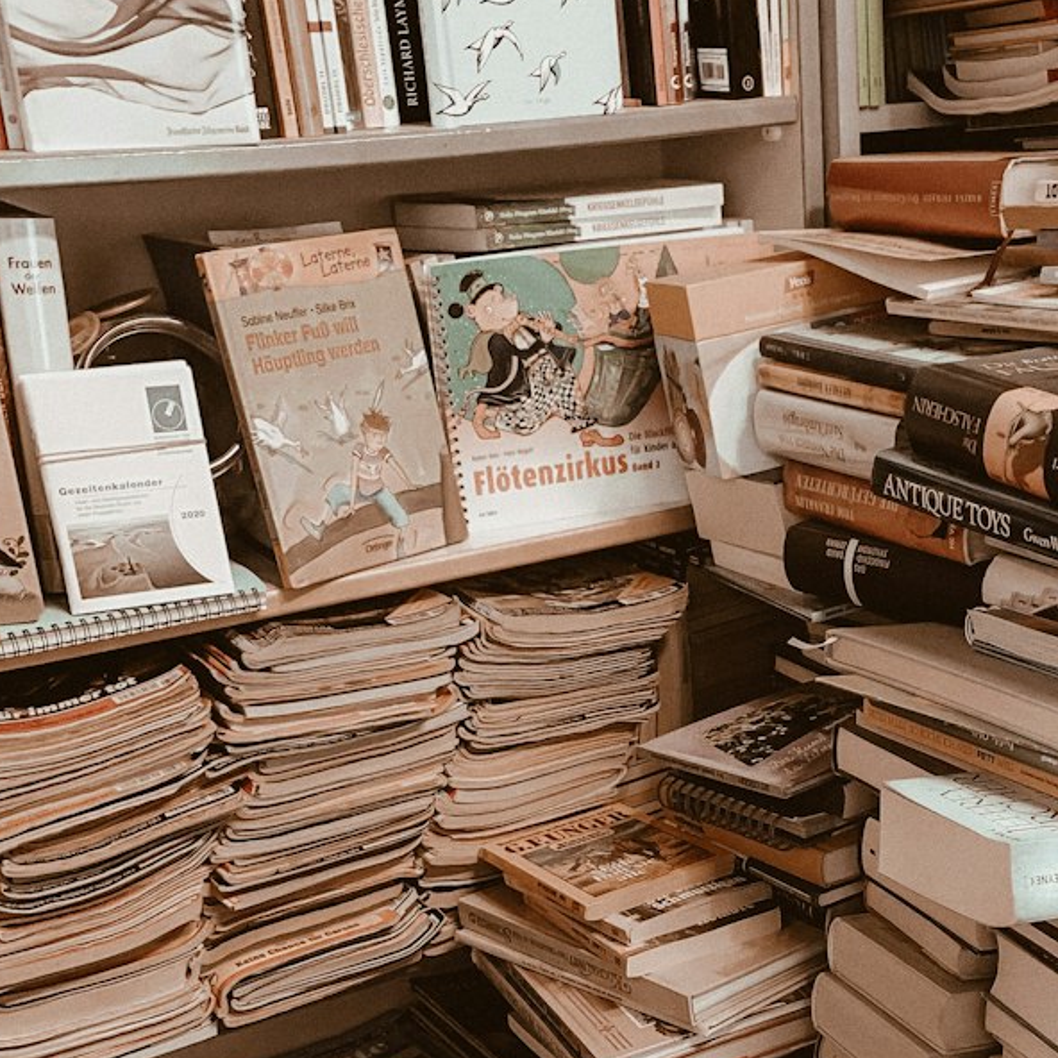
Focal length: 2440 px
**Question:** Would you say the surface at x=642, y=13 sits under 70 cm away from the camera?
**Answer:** No.

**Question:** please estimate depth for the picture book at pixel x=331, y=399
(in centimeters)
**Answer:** 143.4 cm.

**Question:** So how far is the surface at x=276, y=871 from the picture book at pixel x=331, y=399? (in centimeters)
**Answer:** 29.1 cm.

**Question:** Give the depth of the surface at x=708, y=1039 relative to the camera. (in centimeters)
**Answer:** 145.5 cm.

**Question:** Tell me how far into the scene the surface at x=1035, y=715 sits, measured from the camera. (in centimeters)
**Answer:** 127.5 cm.

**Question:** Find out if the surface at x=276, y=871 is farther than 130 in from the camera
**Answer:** No.

